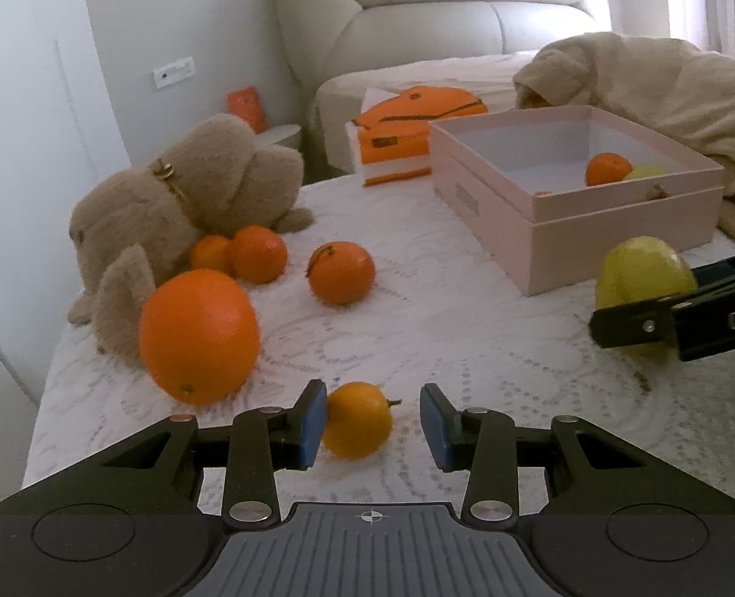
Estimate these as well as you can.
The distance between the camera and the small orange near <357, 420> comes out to 5.9 in.
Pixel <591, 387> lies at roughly 7.0 in from the camera.
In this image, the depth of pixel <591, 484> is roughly 2.4 in.
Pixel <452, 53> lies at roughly 55.8 in from the camera.
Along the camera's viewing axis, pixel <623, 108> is 13.3 in out.
